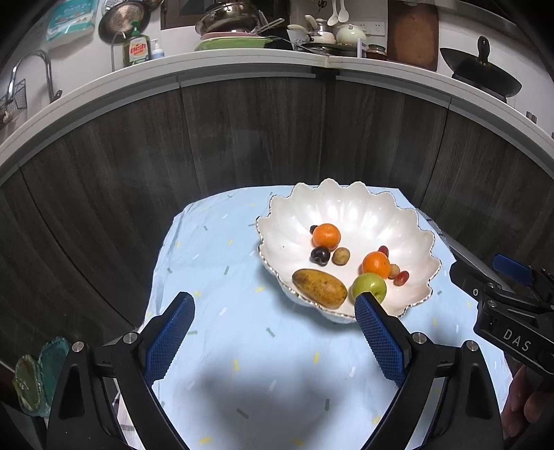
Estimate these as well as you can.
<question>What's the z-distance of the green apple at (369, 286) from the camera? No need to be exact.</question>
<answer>24 centimeters</answer>
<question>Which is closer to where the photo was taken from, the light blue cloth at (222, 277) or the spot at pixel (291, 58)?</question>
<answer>The light blue cloth at (222, 277)</answer>
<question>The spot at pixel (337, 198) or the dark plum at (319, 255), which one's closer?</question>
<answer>The dark plum at (319, 255)</answer>
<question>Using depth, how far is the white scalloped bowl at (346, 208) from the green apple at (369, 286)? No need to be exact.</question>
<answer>19 centimeters</answer>
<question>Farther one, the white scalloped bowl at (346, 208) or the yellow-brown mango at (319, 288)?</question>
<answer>The white scalloped bowl</answer>
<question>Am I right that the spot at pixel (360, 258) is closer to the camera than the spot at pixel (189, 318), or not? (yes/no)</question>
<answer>No</answer>
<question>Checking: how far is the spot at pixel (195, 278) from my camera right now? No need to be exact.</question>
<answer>30 centimeters</answer>
